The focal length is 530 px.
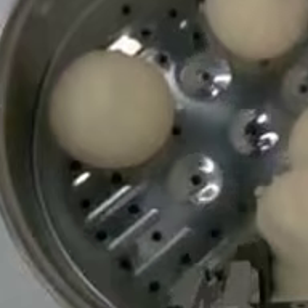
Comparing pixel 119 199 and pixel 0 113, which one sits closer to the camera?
pixel 0 113

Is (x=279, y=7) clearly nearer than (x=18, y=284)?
Yes

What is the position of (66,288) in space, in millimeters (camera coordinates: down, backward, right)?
(67, -291, -41)

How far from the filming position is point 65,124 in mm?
336

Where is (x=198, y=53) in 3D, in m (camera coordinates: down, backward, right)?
(-0.069, -0.370, 0.031)

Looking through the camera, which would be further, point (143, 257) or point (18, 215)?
point (143, 257)

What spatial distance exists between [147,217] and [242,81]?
111 mm

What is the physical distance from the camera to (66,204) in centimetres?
34.9

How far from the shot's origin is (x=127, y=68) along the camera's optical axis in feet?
1.099

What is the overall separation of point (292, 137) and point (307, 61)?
0.061 metres

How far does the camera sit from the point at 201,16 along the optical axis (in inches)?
14.73

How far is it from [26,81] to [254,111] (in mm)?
141

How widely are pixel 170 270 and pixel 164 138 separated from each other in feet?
0.271

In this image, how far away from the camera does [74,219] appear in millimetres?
348

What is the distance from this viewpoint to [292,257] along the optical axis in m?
0.224

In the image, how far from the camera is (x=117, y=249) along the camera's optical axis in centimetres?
34.8

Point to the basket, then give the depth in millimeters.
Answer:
[63,244], 334 millimeters

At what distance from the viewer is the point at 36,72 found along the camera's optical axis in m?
0.341
